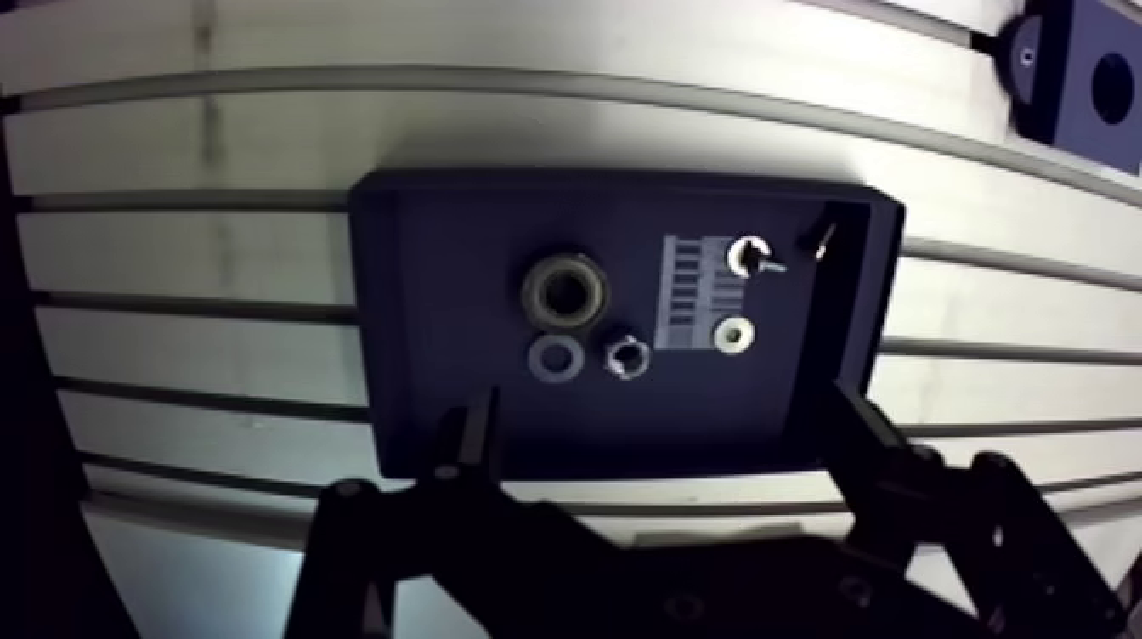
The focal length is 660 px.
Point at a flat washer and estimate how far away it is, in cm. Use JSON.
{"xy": [553, 361], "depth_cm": 27.3}
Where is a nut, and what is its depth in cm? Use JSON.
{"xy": [626, 357], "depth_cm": 26.7}
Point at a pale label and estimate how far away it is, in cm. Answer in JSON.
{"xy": [687, 289], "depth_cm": 26.1}
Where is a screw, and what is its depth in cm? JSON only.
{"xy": [750, 255], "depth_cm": 25.2}
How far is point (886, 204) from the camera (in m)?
0.224
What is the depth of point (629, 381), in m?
0.280
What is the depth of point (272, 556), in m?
0.314
